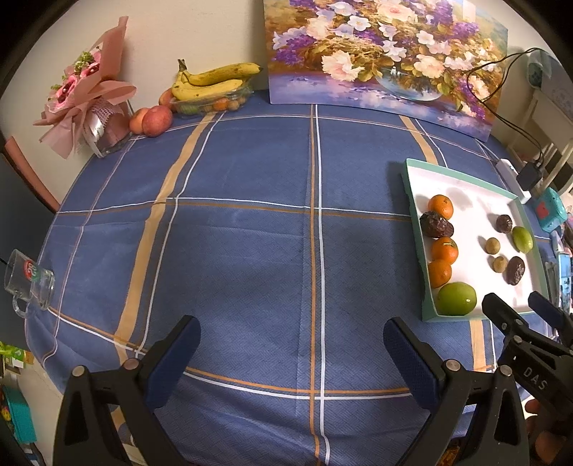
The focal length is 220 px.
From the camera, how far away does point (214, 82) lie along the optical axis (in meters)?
0.356

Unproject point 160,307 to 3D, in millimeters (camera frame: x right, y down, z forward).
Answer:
(-149, 63, 217)

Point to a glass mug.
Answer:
(28,281)

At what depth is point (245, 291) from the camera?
22.4 cm

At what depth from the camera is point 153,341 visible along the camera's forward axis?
198 millimetres

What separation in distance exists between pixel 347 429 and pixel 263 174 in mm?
327

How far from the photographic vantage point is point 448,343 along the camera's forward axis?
18.5 centimetres

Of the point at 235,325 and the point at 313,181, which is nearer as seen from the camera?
the point at 235,325

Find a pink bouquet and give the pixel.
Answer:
(86, 104)

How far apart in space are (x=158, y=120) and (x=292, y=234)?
401mm

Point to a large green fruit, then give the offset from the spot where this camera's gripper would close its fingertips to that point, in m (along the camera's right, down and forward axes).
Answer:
(456,298), offset (0.174, 0.013, 0.046)

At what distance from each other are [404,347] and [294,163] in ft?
0.930

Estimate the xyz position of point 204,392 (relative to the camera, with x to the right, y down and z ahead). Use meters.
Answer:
(-0.086, 0.140, 0.176)

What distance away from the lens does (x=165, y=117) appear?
1.175 feet

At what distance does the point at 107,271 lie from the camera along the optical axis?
23.7 centimetres

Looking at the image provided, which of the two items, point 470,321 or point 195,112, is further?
point 195,112

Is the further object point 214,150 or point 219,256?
point 214,150

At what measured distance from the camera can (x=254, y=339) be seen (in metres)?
0.202

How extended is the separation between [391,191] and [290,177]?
14.5cm

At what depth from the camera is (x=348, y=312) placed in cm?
21.1
